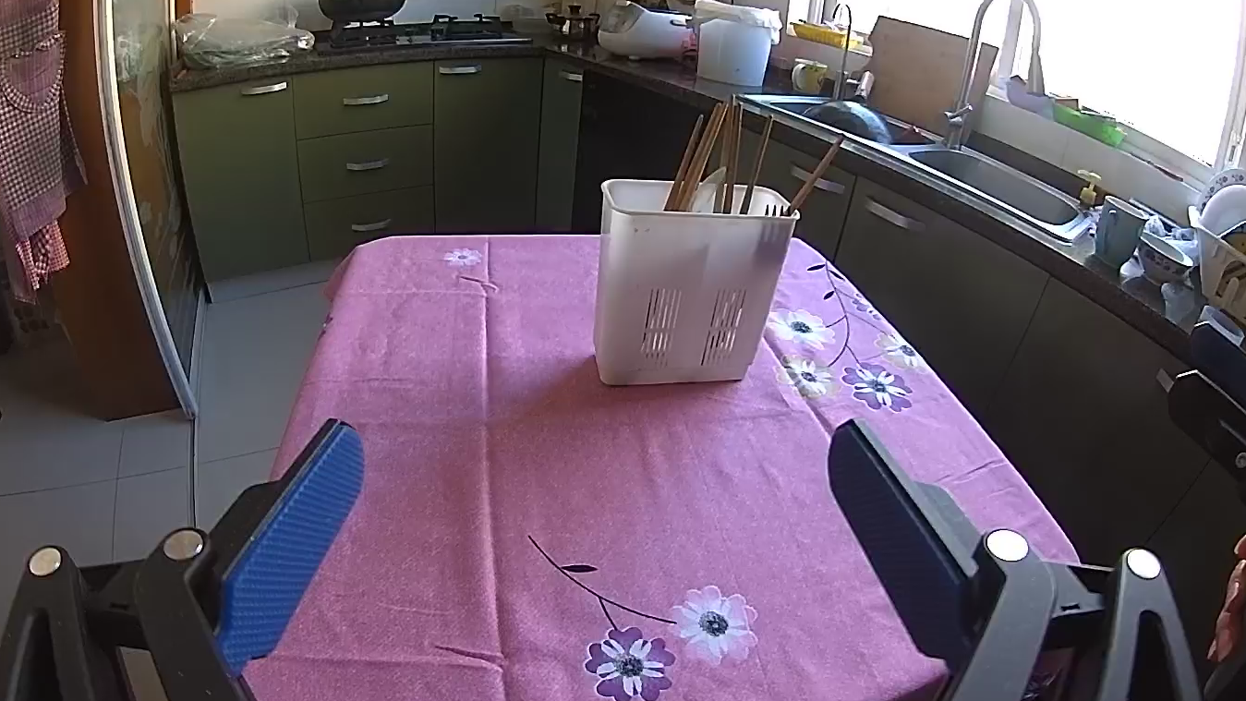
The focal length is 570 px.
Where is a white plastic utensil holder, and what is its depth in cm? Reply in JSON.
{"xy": [688, 293], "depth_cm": 42.2}
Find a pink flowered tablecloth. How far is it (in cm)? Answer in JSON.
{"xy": [508, 450], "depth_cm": 38.9}
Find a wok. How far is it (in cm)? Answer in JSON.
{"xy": [365, 2], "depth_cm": 165.0}
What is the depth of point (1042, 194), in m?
0.940
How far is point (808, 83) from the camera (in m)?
1.466
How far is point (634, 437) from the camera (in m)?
0.413
